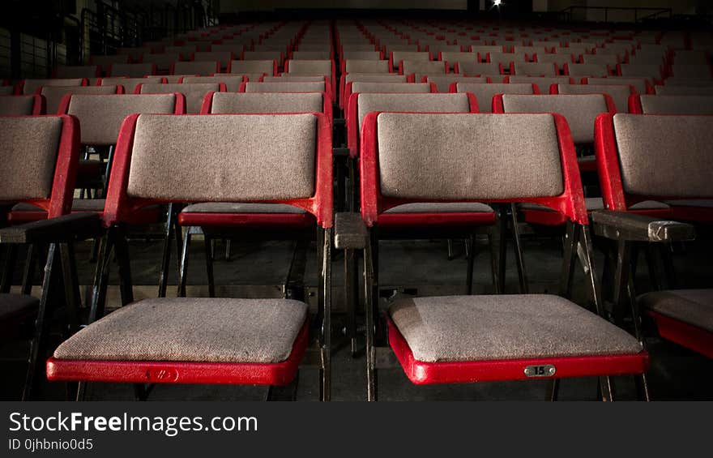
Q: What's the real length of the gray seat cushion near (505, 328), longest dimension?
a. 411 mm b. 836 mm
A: a
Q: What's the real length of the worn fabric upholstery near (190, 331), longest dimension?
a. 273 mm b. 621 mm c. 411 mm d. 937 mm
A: c
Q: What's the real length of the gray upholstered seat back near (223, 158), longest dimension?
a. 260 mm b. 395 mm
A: b
